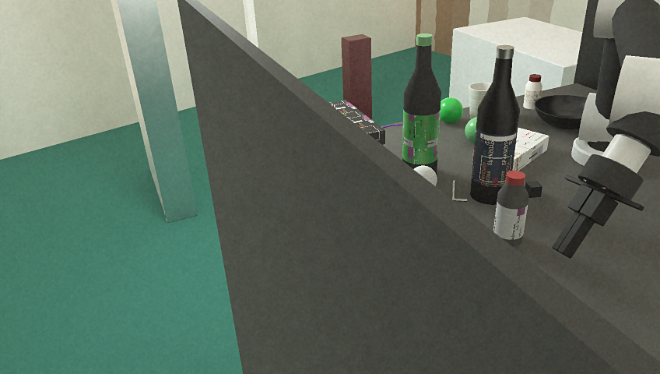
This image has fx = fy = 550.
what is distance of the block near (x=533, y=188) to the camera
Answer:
Roughly 1.09 meters from the viewpoint.
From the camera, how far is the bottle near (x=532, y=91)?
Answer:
Close to 1.48 meters.
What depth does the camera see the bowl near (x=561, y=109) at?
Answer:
I'd estimate 1.45 meters.
